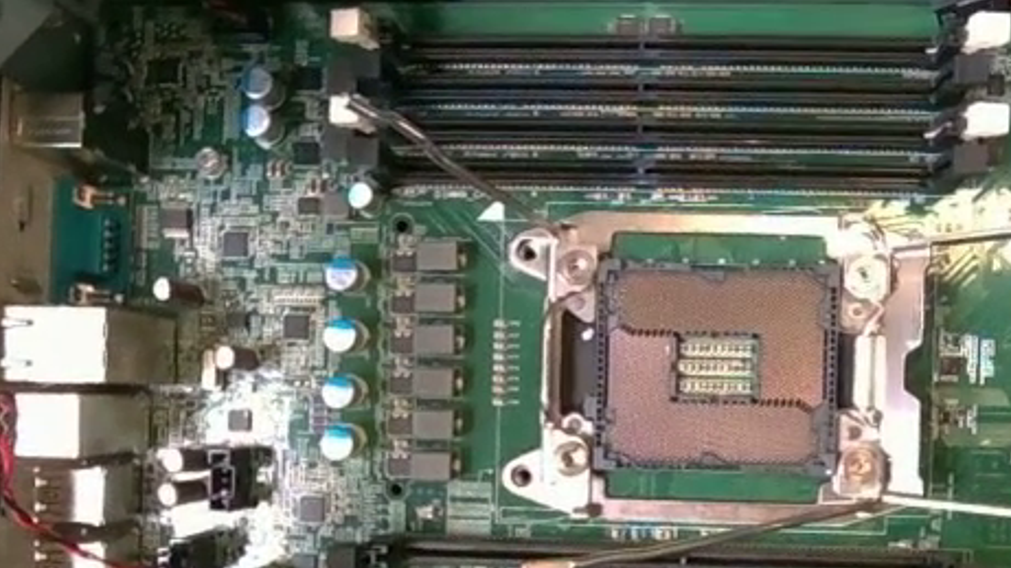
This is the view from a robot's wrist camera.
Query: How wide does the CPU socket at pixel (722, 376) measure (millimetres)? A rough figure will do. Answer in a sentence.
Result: To grasp the CPU socket at pixel (722, 376), the gripper must open about 85mm.
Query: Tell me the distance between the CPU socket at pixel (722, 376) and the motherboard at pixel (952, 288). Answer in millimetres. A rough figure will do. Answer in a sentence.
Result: The actual distance between the CPU socket at pixel (722, 376) and the motherboard at pixel (952, 288) is close to 61mm.
